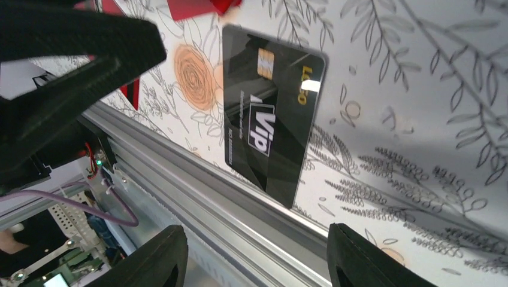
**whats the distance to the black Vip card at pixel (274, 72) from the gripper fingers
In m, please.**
0.066 meters away.

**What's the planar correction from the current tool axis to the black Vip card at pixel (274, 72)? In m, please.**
Move 0.005 meters to the right and 0.053 meters up.

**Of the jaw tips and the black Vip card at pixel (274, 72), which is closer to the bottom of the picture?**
The jaw tips are nearer the bottom of the picture than the black Vip card at pixel (274, 72).

